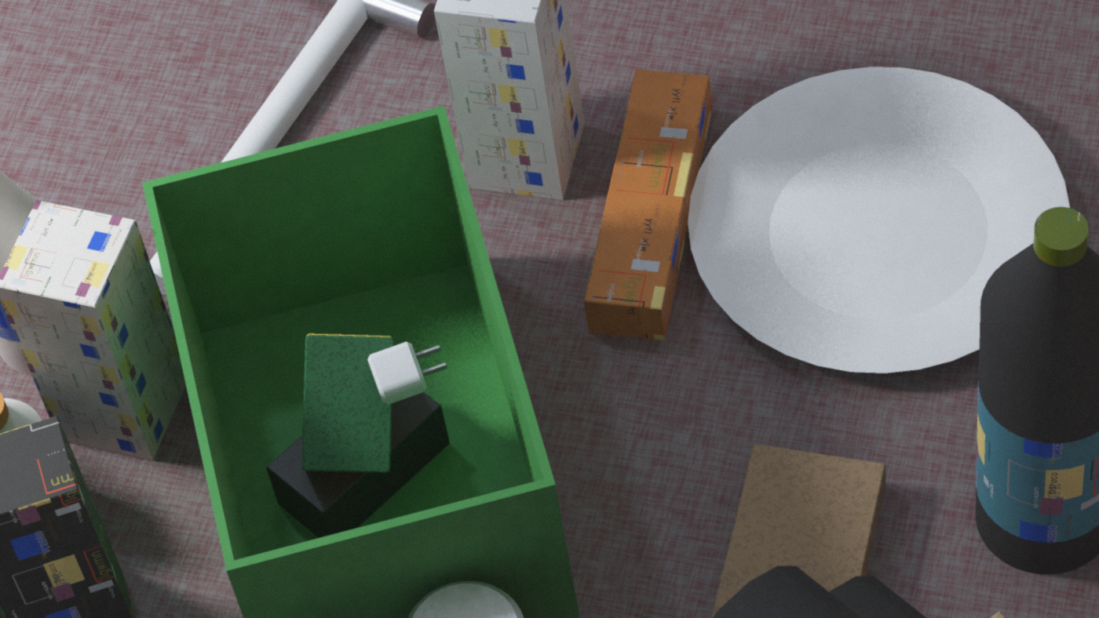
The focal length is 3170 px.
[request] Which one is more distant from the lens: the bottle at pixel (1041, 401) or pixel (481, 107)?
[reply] My answer is pixel (481, 107).
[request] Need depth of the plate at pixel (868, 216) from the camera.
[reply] Estimated at 2.17 meters.
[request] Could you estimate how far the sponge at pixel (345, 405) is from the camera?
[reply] Roughly 2.01 meters from the viewpoint.
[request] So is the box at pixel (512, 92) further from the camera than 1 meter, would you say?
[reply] yes
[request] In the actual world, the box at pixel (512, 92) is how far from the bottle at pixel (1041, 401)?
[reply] Estimated: 0.46 meters.
